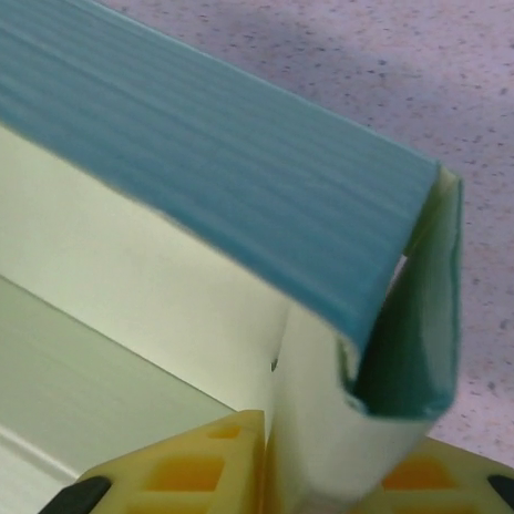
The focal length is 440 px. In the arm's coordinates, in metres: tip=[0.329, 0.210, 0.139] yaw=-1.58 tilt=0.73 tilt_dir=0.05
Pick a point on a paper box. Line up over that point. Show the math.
Paper box: pixel (112, 353)
Where the gripper would land: (309, 407)
Gap right in the image ≈ -0.071 m
Gap up in the image ≈ 0.021 m
Image right, in the arm's axes = (cos(yaw), sin(yaw)) = (cos(-1.58), sin(-1.58)) = (-0.009, -1.000)
Image up, in the arm's axes = (-sin(yaw), cos(yaw)) = (1.000, -0.009)
Move = gap right × image right + gap up × image up = -0.071 × (-0.009, -1.000) + 0.021 × (1.000, -0.009) = (0.022, 0.071) m
New position = tip + move = (0.329, 0.210) + (0.022, 0.071) = (0.351, 0.281) m
Length of the move = √(0.022² + 0.071²) = 0.074 m
Lined up before the move (within 0.02 m)? 0.074 ≥ 0.02, so no
